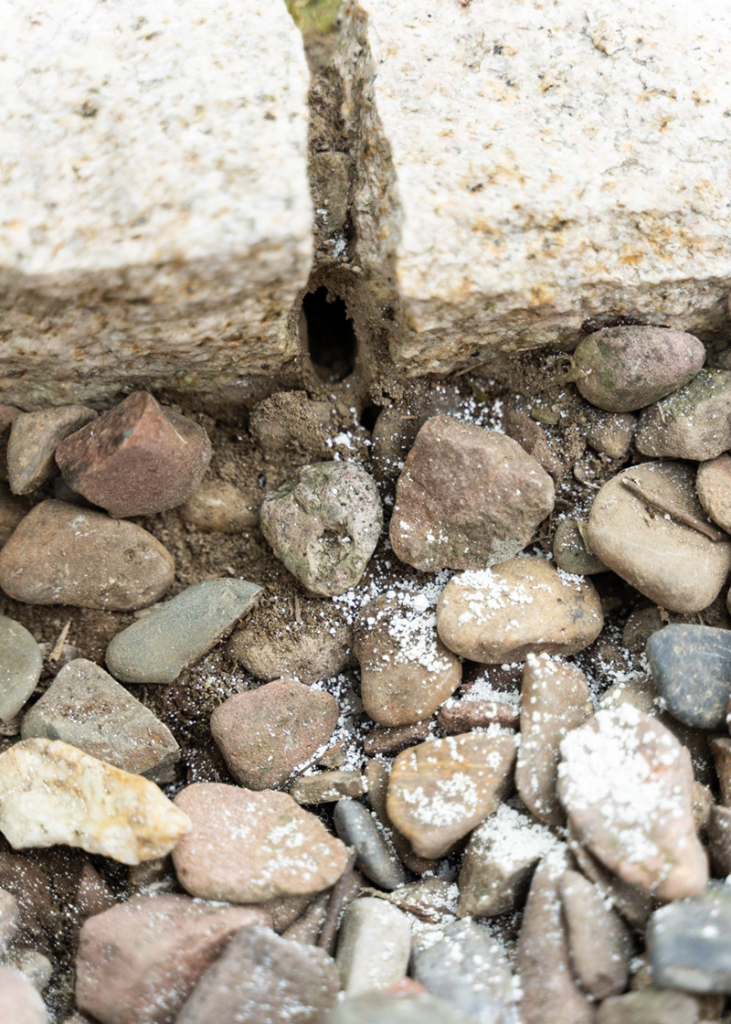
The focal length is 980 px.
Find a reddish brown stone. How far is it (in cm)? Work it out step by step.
Pixel: (136, 457)
Opposite edges: (58, 465), (210, 451)
Size in the image = √((210 − 58)² + (465 − 451)²) = 153 px
Actual size ≈ 3.2 cm
Distance from the camera = focal length × actual size / size in the image = 980 × 3.2 / 153 = 20.5 cm
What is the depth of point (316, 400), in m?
0.226
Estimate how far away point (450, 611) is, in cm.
21.2
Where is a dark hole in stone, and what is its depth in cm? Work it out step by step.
Pixel: (330, 336)
Opposite edges: (319, 288), (340, 380)
Size in the image = √((340 − 319)² + (380 − 288)²) = 94 px
Actual size ≈ 2.4 cm
Distance from the camera = focal length × actual size / size in the image = 980 × 2.4 / 94 = 25.0 cm
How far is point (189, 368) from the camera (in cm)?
21.0
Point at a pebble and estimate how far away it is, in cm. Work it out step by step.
Pixel: (635, 802)
Opposite edges: (594, 716), (680, 898)
Size in the image = √((680 − 594)² + (898 − 716)²) = 201 px
Actual size ≈ 3.8 cm
Distance from the camera = focal length × actual size / size in the image = 980 × 3.8 / 201 = 18.5 cm
